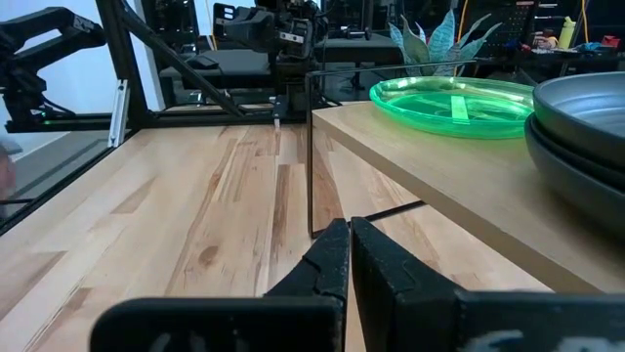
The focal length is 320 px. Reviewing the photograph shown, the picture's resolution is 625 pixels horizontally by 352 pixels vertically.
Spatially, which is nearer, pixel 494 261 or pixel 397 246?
pixel 397 246

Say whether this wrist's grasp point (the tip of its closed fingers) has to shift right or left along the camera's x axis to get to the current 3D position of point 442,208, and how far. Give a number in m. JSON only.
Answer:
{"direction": "right", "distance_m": 0.052}

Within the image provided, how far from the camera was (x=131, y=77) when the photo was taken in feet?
2.156

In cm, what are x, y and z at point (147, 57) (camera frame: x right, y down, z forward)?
(-37.9, -26.4, 70.0)

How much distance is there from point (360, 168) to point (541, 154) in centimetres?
39.0

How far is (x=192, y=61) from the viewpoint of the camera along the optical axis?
1.052 m

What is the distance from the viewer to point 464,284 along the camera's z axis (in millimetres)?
298

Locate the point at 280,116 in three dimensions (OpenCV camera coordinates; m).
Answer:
(-0.086, -0.135, 0.719)

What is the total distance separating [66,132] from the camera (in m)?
0.702

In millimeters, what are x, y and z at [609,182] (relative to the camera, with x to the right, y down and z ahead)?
(97, 2, 105)

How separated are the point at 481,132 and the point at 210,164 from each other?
1.440 feet

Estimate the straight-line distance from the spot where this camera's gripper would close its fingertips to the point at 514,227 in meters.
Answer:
0.074

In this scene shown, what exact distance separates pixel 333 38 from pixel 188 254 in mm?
952

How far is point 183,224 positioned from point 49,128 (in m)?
0.557

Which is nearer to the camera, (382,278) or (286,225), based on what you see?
(382,278)

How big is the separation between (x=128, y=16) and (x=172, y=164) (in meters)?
0.327

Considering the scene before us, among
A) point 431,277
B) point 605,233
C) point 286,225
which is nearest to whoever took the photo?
point 431,277

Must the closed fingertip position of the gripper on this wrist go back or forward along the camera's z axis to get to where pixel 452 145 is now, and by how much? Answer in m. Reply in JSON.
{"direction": "forward", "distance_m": 0.104}

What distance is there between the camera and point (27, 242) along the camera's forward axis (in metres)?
0.354

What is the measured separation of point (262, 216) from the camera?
1.313 ft

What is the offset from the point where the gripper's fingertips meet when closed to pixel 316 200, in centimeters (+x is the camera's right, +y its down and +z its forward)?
(-1.3, 1.5, 32.4)

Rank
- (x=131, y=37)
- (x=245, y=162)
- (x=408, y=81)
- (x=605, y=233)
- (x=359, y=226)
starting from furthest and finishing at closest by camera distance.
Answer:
1. (x=131, y=37)
2. (x=245, y=162)
3. (x=408, y=81)
4. (x=605, y=233)
5. (x=359, y=226)

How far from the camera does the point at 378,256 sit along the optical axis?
76 mm

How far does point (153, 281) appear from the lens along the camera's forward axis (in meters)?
0.302

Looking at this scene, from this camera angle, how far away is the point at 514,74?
285.6 centimetres

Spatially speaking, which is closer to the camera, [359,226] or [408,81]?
[359,226]

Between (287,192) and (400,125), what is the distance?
0.241 m
